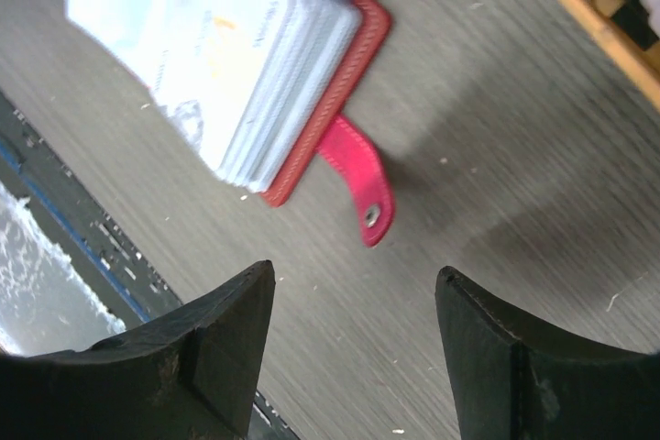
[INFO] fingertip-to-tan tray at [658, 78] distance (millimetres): 106
